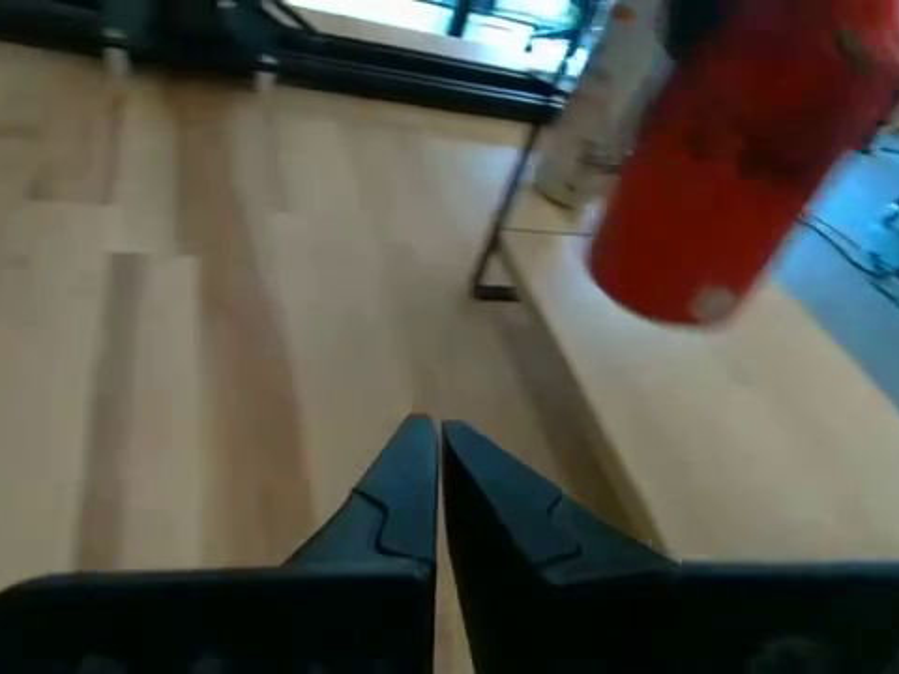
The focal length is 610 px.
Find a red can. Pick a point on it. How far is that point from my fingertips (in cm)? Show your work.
Where the fingertips would meet: pixel (453, 442), depth ≈ 10.9 cm
Red can: pixel (748, 139), depth ≈ 18.4 cm
Forward = object depth - fingertip depth = 18.4 - 10.9 = 7.5 cm
Right of the fingertips ≈ 9.7 cm
Down from the fingertips ≈ -8.0 cm
Straight-line distance = sqrt(forward^2 + right^2 + down^2) = sqrt(7.5^2 + 9.7^2 + (-8.0)^2) = 14.6 cm
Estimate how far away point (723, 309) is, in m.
0.222
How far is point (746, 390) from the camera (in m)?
0.303
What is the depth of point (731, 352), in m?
0.321
